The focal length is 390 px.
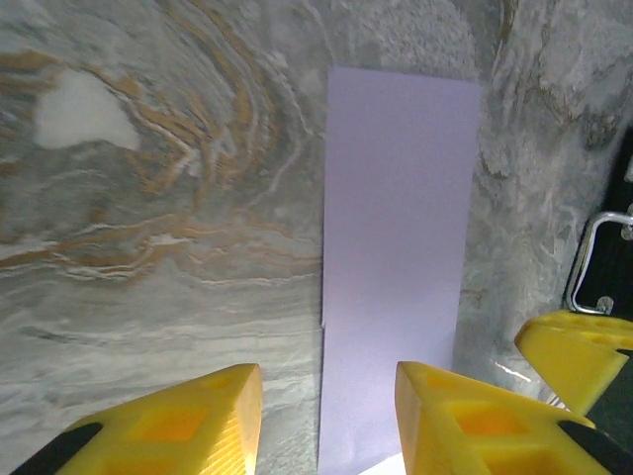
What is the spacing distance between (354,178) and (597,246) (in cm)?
34.4

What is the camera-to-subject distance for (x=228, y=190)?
0.120 meters

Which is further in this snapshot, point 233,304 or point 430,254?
point 430,254

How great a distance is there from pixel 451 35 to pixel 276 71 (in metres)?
0.095

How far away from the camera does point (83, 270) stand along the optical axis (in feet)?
0.324

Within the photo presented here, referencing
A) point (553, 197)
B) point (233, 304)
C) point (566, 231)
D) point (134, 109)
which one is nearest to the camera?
point (134, 109)

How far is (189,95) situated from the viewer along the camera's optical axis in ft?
0.344

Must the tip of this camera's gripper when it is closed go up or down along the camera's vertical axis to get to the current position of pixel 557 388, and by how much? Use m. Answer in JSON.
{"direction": "down", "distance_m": 0.033}

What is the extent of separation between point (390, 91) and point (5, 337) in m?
0.146

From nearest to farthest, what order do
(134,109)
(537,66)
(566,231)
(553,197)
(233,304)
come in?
1. (134,109)
2. (233,304)
3. (537,66)
4. (553,197)
5. (566,231)

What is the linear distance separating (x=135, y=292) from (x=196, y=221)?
0.026 metres

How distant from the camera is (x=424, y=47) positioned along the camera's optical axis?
161 mm

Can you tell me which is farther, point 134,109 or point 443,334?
point 443,334

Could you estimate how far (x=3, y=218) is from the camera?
0.280 feet

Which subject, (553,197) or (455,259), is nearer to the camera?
(455,259)

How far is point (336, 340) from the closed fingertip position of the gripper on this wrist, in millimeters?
80

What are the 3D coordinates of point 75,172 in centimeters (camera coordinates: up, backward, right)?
(1.6, -9.2, -5.9)

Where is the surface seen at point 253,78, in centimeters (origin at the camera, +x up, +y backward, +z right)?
(4.8, -11.6, -2.0)

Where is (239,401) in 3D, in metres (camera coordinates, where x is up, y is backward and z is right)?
(-0.031, -0.073, -0.015)

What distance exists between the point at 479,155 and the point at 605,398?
0.419 feet

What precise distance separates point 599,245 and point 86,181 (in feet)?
1.432

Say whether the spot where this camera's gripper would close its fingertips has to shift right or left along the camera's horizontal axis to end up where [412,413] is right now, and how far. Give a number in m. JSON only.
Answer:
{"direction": "right", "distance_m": 0.017}

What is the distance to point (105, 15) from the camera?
88 mm

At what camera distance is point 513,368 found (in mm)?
342

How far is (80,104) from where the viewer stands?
89mm

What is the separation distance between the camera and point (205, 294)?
123 millimetres

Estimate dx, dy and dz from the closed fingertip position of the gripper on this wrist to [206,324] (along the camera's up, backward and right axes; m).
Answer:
(0.007, -0.034, -0.039)
